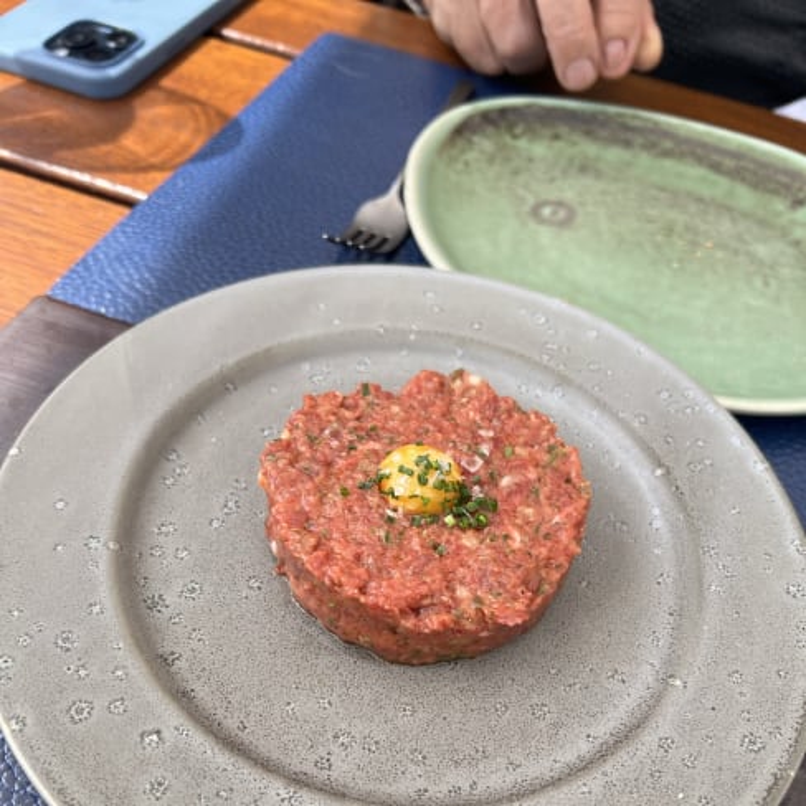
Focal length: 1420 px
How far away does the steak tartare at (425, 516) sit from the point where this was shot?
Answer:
45.7 centimetres
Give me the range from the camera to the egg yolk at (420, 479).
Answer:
45.6 centimetres
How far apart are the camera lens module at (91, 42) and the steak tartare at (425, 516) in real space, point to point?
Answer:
31.6 centimetres
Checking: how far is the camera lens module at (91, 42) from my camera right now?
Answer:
64.9 centimetres
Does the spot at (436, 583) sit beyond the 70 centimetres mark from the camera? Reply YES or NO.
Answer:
NO
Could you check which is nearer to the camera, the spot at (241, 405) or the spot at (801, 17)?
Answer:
the spot at (241, 405)
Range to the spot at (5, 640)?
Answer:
42.5 centimetres
